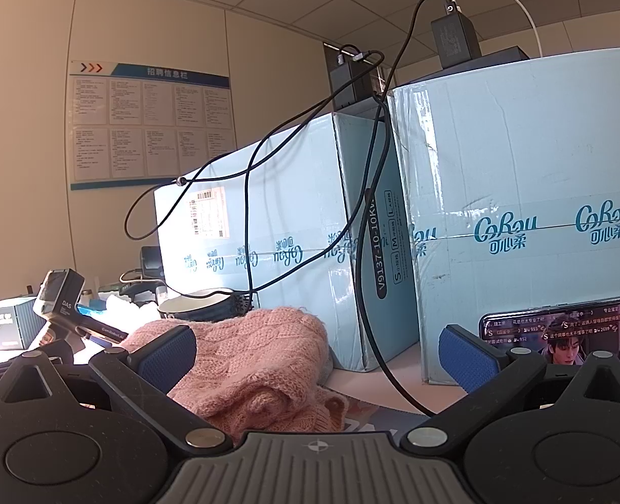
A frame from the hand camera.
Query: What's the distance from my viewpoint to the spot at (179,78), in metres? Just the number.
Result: 2.18
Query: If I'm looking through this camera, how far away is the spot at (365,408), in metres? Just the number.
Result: 0.30
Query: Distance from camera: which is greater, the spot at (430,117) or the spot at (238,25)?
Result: spot at (238,25)
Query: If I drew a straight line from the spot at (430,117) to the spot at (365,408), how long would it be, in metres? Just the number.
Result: 0.25
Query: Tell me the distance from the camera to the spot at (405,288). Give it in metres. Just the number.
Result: 0.43
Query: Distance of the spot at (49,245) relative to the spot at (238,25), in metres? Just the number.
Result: 2.11
